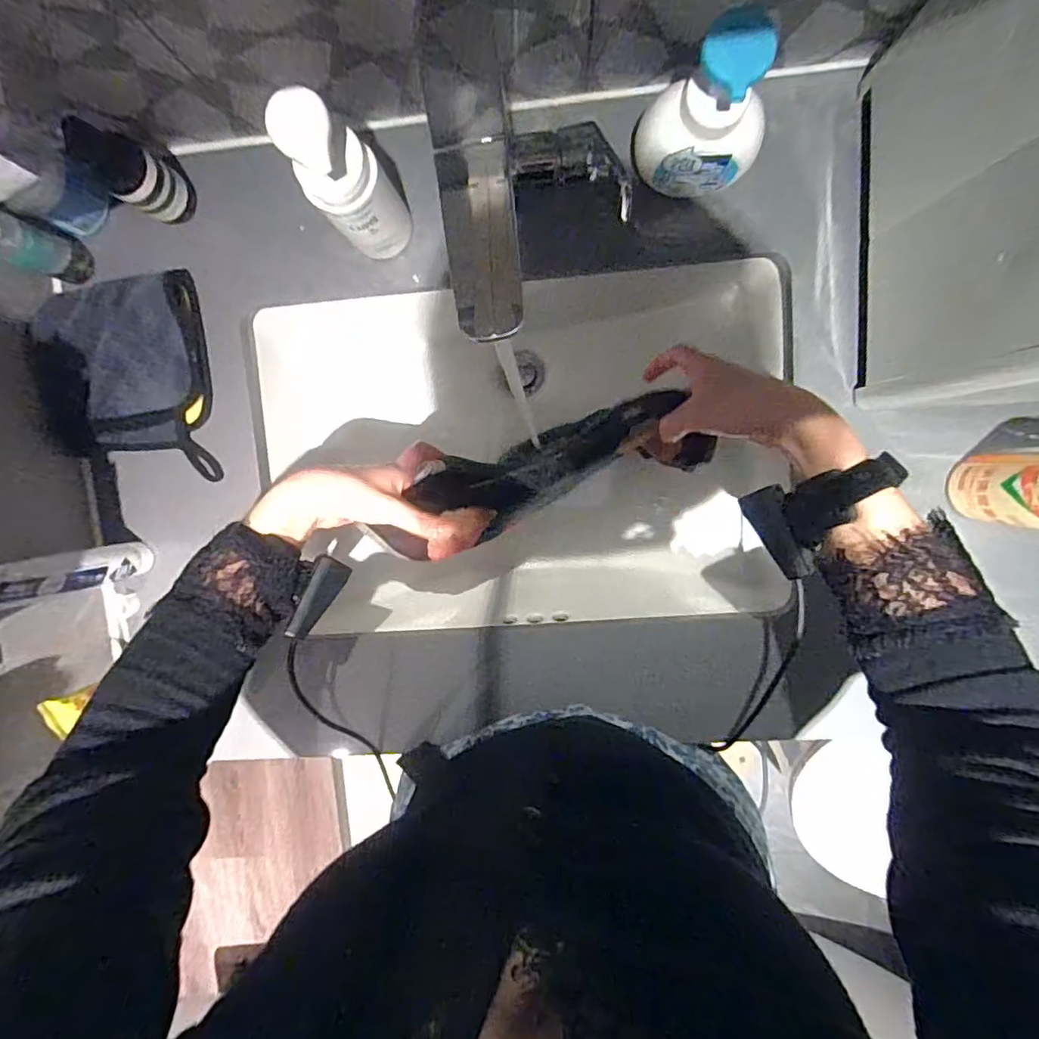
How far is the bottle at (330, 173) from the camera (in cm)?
41.5
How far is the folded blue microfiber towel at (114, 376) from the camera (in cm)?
51.4
